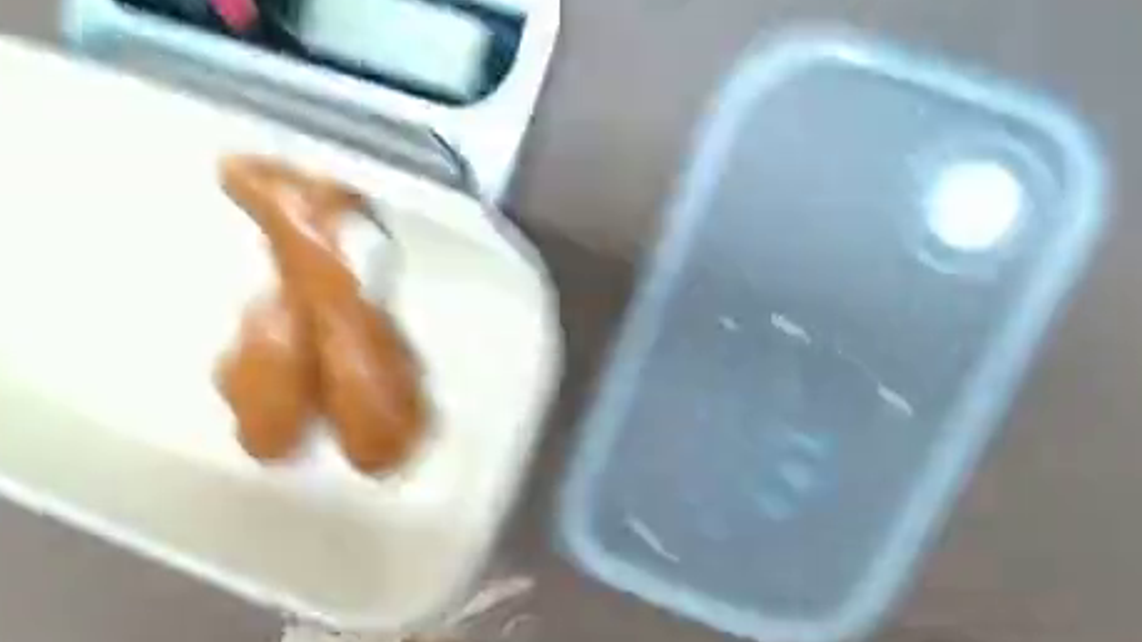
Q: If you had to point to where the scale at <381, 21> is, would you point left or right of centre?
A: Left.
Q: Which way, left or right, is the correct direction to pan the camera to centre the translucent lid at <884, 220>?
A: Right.
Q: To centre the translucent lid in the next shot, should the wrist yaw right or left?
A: Right.
